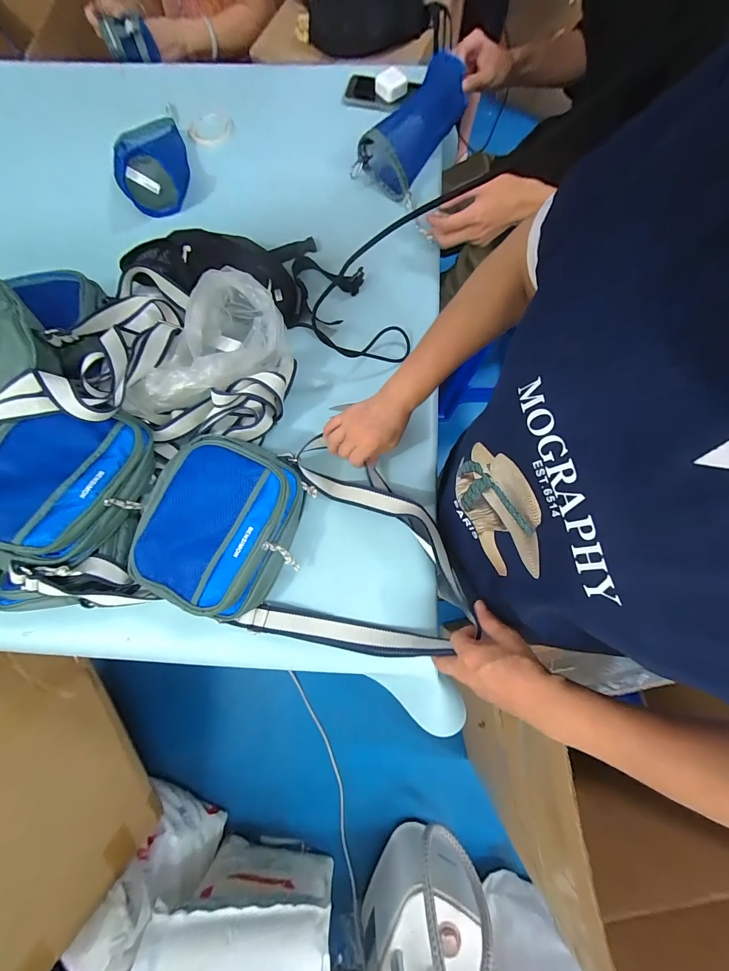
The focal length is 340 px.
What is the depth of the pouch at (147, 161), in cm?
64.4
